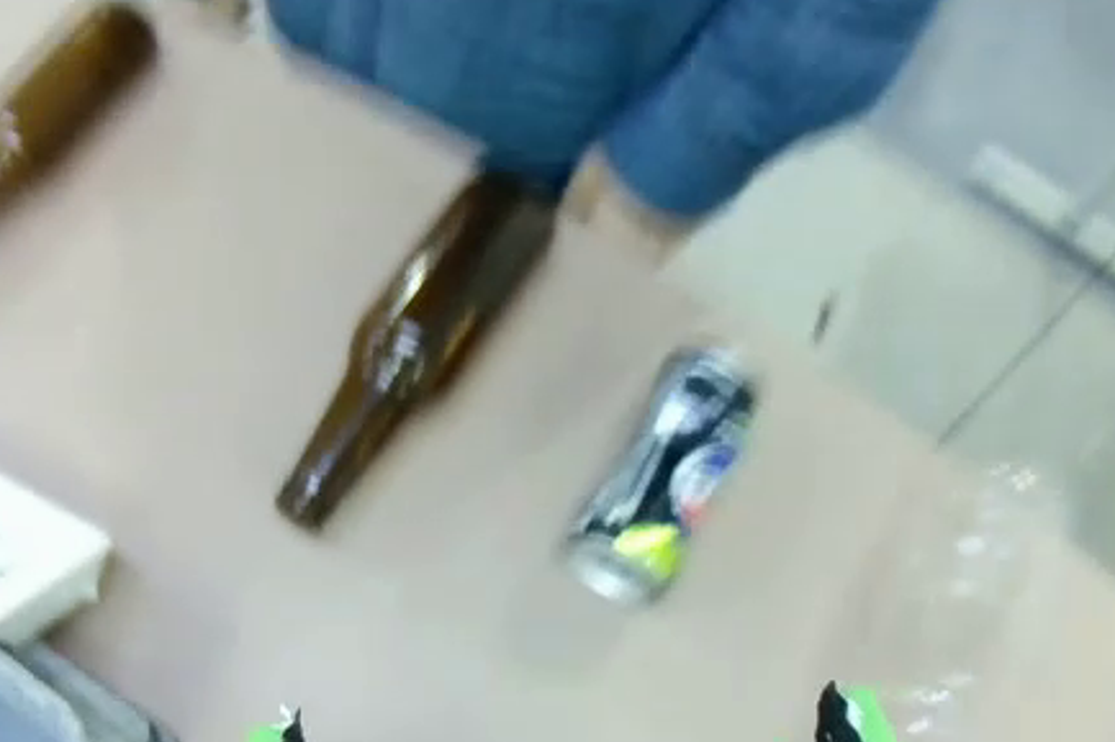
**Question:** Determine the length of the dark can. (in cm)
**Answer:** Maybe 12.8 cm.

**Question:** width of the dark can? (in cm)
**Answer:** Approximately 4.5 cm.

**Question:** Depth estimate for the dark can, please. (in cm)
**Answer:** It's about 41.3 cm away.

